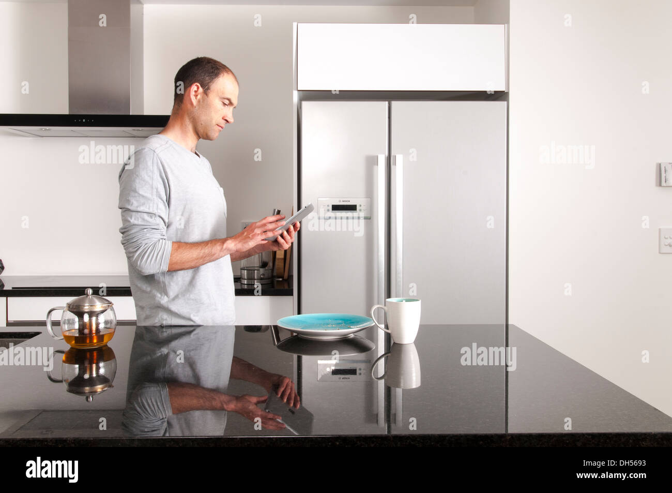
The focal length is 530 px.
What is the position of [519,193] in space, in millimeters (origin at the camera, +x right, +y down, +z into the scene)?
(828, -238, 2412)

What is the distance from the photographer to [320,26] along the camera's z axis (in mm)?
2389

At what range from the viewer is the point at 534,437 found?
0.67 meters

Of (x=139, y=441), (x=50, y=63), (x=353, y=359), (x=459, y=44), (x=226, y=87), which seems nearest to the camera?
(x=139, y=441)

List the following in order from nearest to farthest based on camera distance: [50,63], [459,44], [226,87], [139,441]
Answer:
[139,441]
[226,87]
[459,44]
[50,63]

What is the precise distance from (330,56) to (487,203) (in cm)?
97

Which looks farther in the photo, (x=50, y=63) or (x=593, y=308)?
(x=50, y=63)

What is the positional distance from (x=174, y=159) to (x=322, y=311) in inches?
43.3

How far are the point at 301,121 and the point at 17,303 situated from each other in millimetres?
1504

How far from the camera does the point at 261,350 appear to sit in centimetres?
113

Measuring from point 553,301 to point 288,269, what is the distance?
1281 mm

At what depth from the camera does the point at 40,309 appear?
2.39m

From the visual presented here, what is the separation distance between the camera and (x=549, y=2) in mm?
2396

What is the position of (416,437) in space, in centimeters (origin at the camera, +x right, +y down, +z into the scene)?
(10, 24, 66)

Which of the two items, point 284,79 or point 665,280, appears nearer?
point 665,280

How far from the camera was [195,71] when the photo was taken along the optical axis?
62.6 inches

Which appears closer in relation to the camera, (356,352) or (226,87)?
(356,352)

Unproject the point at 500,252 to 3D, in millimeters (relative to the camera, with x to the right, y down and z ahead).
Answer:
(739, 28, 2402)

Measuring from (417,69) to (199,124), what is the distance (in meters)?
1.20

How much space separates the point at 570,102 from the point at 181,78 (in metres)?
1.73

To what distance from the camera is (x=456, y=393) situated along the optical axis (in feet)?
2.74

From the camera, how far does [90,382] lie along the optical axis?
886 mm

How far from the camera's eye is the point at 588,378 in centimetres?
92
